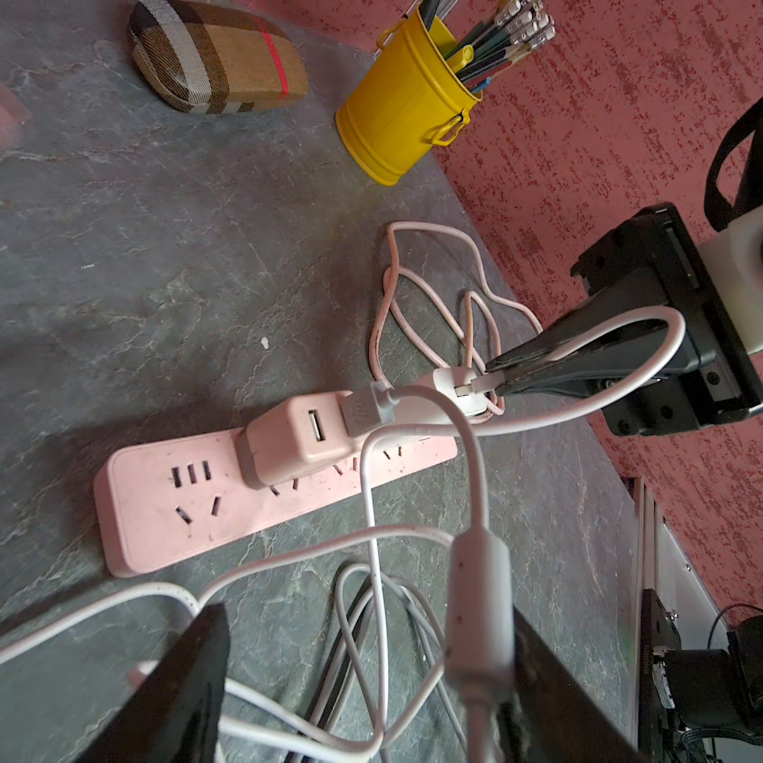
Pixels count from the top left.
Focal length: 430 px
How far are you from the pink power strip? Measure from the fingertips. 4.0 inches
